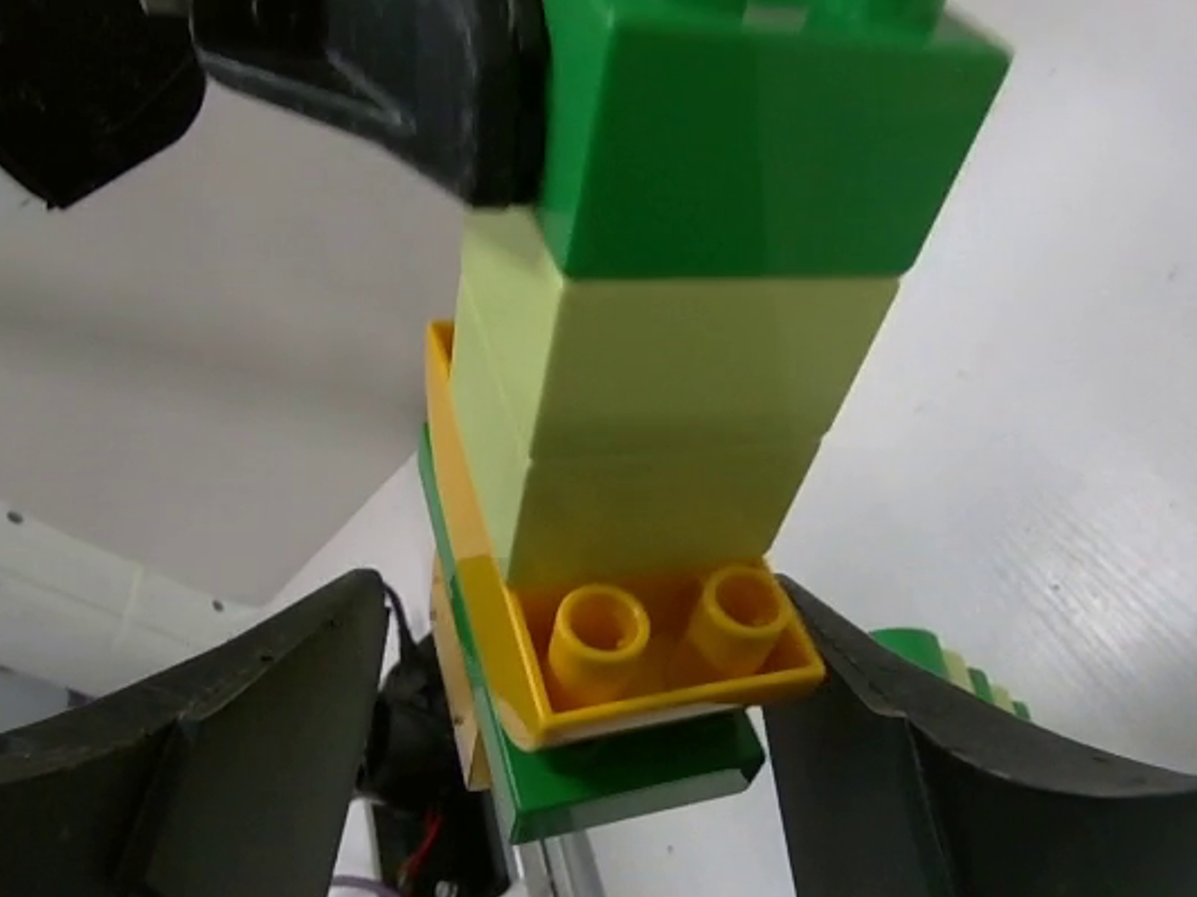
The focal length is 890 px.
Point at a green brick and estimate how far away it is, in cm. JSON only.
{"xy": [772, 120], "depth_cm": 6.1}
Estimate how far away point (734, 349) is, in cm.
7.5
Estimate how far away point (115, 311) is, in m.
0.617
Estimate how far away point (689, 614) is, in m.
0.094
